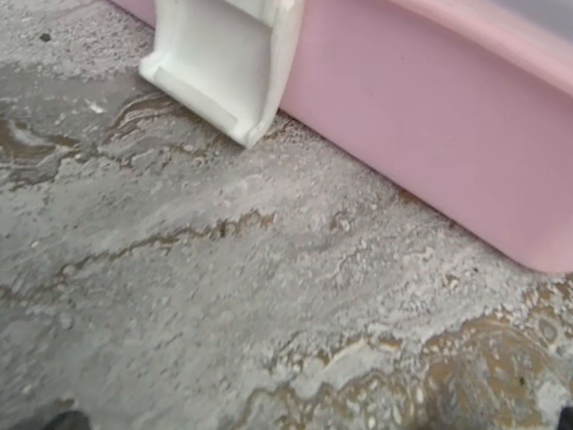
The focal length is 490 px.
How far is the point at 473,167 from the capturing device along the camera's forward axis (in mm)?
119

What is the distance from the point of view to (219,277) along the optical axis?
0.134 metres

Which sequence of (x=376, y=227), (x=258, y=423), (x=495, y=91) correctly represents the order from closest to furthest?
(x=495, y=91)
(x=258, y=423)
(x=376, y=227)

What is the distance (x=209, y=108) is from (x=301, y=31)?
0.038 m

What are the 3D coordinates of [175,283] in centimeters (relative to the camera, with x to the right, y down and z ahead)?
(-2.7, 1.5, 13.2)

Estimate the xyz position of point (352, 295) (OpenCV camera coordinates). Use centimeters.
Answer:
(1.8, 1.8, 13.4)

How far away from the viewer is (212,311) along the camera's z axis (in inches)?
5.12

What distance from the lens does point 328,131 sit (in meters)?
0.146

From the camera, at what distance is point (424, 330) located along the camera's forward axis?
0.431ft

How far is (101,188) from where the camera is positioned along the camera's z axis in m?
0.142

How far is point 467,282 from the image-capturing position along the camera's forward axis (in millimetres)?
137

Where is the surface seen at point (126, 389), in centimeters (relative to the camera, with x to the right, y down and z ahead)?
(-3.4, 3.4, 12.2)

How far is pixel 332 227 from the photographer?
0.141 metres

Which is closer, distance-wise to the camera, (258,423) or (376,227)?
(258,423)

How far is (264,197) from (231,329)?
0.112ft

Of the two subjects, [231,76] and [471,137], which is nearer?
[471,137]

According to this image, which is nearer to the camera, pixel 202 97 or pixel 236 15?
pixel 236 15

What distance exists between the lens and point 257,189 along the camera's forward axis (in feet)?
0.471

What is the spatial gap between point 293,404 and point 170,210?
0.056m

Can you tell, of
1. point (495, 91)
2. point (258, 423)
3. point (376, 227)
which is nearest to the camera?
point (495, 91)

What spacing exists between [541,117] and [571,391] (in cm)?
7.1
